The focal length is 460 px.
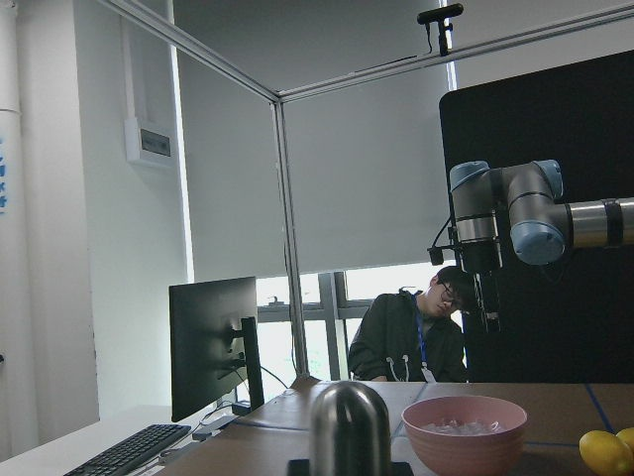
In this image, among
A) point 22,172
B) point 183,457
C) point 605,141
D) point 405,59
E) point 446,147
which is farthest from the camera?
point 22,172

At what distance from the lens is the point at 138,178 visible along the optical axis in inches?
109.79

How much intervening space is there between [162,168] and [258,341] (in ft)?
6.540

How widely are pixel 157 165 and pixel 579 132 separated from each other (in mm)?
2336

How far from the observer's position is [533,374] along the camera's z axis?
2.059 meters

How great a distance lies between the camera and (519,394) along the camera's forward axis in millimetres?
1132

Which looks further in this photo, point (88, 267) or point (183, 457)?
point (88, 267)

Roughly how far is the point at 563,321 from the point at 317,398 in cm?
217.6

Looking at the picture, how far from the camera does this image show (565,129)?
82.76 inches

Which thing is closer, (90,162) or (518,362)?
(518,362)

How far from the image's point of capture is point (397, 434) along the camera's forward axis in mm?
952

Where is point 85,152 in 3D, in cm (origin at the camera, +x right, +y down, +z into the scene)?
(-123.1, -47.0, 244.6)

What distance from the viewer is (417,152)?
2.544 metres

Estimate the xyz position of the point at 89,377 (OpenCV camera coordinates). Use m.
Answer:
(-1.150, 0.689, 2.324)

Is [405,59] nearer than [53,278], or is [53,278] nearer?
[405,59]

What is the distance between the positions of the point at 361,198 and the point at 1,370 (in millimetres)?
2134

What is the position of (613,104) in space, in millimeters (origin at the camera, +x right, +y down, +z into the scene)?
(1309, -601, 2027)

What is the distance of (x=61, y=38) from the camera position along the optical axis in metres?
2.505

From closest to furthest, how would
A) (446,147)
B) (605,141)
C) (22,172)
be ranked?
(605,141)
(446,147)
(22,172)

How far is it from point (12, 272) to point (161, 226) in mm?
840

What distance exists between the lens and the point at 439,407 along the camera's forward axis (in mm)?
864

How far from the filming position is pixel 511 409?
0.788 m

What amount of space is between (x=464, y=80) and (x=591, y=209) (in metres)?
1.845
